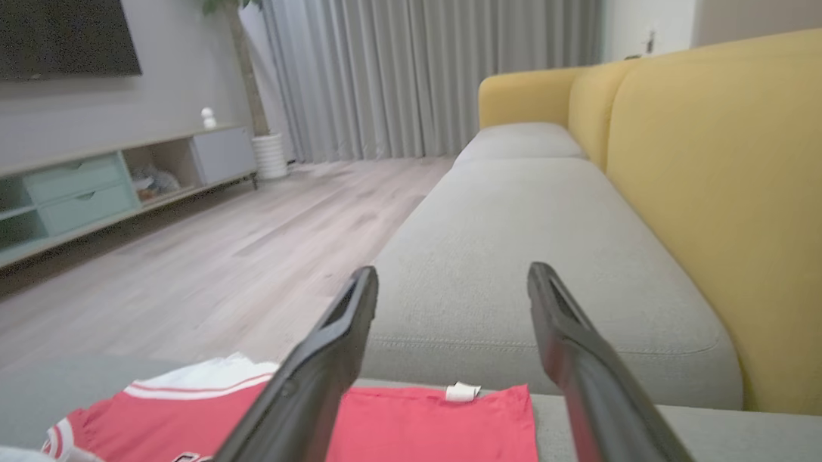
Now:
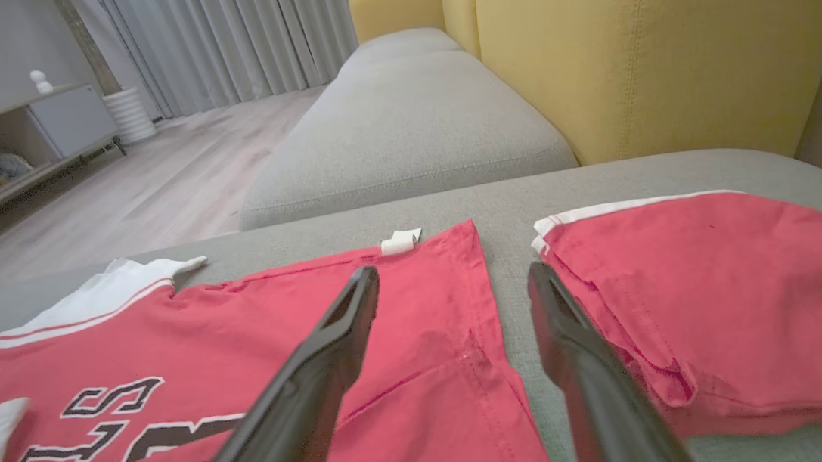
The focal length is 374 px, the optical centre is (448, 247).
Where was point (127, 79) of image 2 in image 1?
[276, 125]
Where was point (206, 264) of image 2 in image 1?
hidden
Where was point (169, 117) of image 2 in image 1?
[301, 161]
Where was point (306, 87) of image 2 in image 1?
[422, 155]
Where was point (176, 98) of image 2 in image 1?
[311, 146]
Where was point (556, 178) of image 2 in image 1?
[745, 457]
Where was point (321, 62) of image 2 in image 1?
[440, 134]
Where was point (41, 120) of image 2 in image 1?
[198, 150]
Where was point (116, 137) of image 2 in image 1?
[253, 173]
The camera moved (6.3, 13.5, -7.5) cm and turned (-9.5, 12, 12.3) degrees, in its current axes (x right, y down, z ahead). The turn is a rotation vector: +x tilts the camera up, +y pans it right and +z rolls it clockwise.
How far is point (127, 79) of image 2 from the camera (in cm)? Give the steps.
Match in image 1: (276, 125)
Lens distortion: too large to triangulate
Depth by eye ≈ 288.1 cm
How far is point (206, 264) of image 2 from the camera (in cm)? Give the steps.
Match in image 1: hidden, so can't triangulate
Depth by eye ≈ 36.1 cm
